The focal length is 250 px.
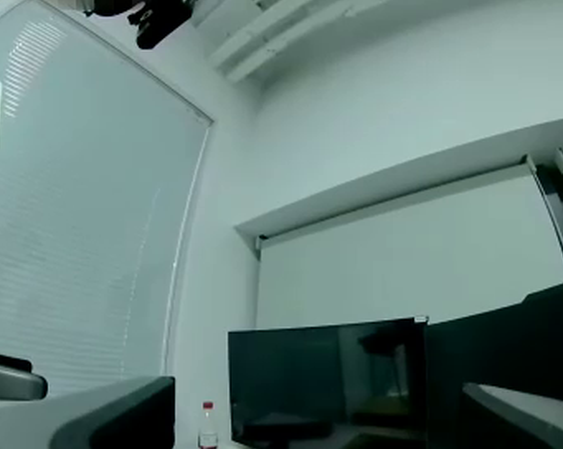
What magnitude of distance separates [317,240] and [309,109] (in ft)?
2.46

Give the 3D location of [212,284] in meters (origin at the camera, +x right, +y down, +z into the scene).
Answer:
(-0.315, 0.263, 1.087)

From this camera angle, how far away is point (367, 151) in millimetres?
958

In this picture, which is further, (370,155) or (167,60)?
(167,60)

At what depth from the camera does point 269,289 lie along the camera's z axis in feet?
3.87

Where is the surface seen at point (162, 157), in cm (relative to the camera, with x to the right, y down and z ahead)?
(-54.2, -31.4, 111.3)

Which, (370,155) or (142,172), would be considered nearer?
(370,155)

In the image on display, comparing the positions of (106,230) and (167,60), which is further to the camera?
(167,60)

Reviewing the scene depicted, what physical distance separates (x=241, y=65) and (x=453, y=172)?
1.40 meters

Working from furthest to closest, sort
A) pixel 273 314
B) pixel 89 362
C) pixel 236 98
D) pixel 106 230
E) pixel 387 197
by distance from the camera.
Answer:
pixel 236 98 > pixel 273 314 > pixel 387 197 > pixel 106 230 > pixel 89 362

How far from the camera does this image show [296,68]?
1739 millimetres

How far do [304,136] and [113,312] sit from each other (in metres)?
1.14

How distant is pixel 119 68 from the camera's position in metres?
1.02

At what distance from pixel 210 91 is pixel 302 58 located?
78.3 centimetres

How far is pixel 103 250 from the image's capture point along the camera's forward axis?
2.638 feet

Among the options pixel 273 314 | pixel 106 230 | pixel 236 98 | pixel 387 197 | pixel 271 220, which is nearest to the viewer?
pixel 106 230

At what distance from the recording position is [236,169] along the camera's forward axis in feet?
4.77

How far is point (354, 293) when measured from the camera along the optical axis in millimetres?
899

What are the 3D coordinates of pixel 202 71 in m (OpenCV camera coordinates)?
(-0.493, -0.943, 1.447)

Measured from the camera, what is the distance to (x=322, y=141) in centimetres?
116.0

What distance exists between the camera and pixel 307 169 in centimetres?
113.5

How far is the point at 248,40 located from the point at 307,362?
1.68m

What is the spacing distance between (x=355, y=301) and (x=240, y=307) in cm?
56.8
